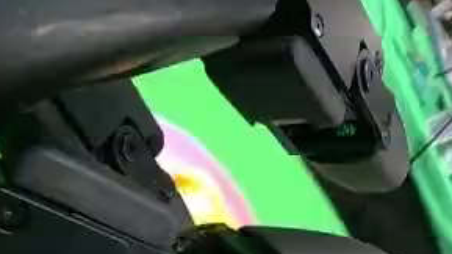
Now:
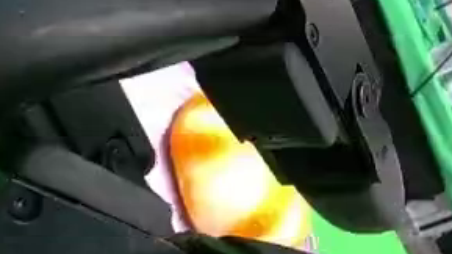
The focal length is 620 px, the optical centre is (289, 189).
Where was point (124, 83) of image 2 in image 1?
hidden
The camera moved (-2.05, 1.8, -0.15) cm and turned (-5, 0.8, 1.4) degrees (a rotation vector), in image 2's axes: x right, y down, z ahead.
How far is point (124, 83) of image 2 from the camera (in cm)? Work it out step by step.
Same point in image 1: hidden, so can't triangulate
Estimated depth ≈ 30.9 cm
